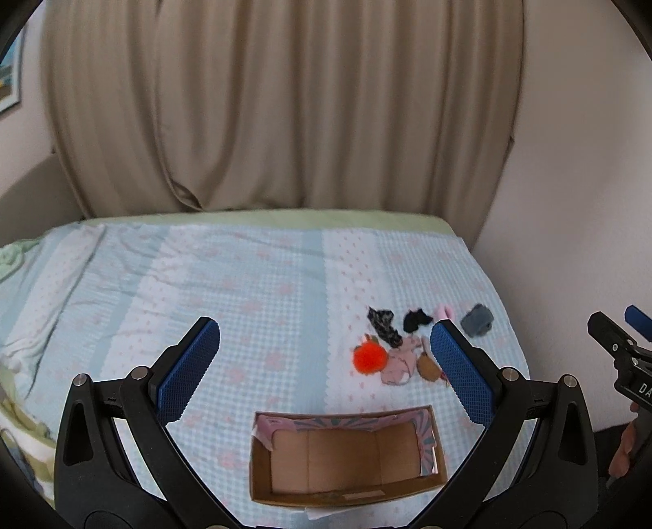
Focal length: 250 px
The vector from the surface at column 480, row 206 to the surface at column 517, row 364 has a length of 67 centimetres.
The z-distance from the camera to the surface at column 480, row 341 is 55 centimetres.
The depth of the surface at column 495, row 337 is 56 centimetres.
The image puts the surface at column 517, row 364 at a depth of 48 centimetres.
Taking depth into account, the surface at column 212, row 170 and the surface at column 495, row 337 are 109 centimetres apart.
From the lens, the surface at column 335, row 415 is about 36 centimetres away.
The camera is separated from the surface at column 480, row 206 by 91 centimetres.
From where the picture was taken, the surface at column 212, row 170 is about 84 centimetres away.
